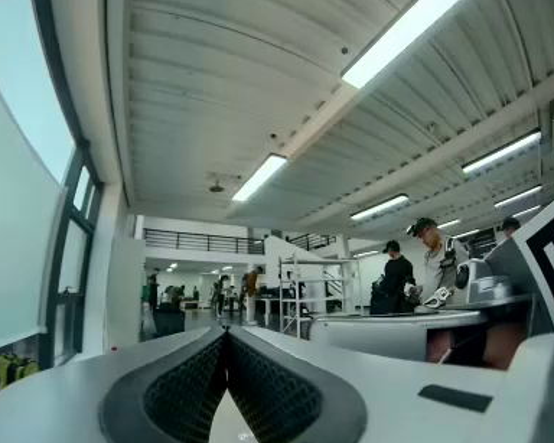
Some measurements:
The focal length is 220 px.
Question: What's farther from the viewpoint: pixel (150,196) or pixel (78,293)?
Answer: pixel (150,196)

Question: What depth would a depth sensor at the camera report for pixel (28,218) in m?
Answer: It's 0.83 meters away.

Question: What is the distance between the camera and pixel (212,205) in m?
Answer: 4.08 meters.

Question: Taking 0.61 meters as the threshold, is pixel (146,87) beyond it from the camera?
Answer: Yes

Question: Can you tell how far pixel (100,321) is from the camera in m?
Answer: I'd estimate 1.82 meters.

Question: Less than 2.5 meters between the lens and pixel (55,159)?
Answer: Yes

Question: Estimate, in the real 3D scene, the distance from pixel (100,321) to pixel (78,293). [m]
Answer: They're about 0.41 meters apart.

